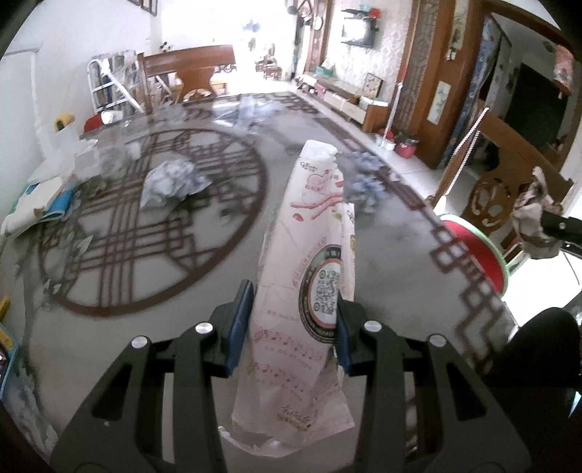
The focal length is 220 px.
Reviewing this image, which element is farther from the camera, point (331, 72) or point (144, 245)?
point (331, 72)

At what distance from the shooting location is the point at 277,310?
9.0 centimetres

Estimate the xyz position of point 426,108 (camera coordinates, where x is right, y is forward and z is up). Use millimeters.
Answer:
(1469, 1812, 1273)

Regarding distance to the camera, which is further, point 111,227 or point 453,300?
point 111,227

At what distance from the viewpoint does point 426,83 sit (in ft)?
5.373

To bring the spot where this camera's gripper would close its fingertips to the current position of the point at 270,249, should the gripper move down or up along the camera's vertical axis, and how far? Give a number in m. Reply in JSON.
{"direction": "up", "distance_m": 0.025}

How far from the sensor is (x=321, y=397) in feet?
0.261

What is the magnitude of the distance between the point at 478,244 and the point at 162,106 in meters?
1.021

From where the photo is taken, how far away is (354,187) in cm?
32.7

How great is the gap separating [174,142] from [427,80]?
8.070 feet

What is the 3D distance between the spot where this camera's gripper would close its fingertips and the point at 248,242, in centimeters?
12.0

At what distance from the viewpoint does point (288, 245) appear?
0.347ft

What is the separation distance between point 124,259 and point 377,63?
326.6cm

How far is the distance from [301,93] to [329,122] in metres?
3.516

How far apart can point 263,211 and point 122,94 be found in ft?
3.558

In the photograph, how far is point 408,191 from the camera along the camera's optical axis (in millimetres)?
338

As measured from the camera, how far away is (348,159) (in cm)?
38.5

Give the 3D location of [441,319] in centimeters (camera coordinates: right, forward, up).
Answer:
(16.5, 18.7, -9.9)

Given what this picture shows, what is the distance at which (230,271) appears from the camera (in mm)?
215

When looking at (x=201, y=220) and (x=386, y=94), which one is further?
(x=386, y=94)

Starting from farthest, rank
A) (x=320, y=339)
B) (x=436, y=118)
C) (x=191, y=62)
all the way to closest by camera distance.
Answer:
1. (x=436, y=118)
2. (x=191, y=62)
3. (x=320, y=339)

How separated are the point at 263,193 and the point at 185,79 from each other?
618 mm

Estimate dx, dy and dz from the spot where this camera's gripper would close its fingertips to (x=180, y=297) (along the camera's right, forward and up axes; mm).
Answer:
(-104, 59, -32)

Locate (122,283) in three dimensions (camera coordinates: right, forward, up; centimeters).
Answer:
(-17.9, 18.7, -5.9)

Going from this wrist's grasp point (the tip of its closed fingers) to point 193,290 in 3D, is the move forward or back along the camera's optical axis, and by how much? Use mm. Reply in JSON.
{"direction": "forward", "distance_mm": 66}

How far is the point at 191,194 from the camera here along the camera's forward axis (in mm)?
271

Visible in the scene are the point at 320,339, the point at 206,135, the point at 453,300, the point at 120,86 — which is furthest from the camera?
the point at 120,86
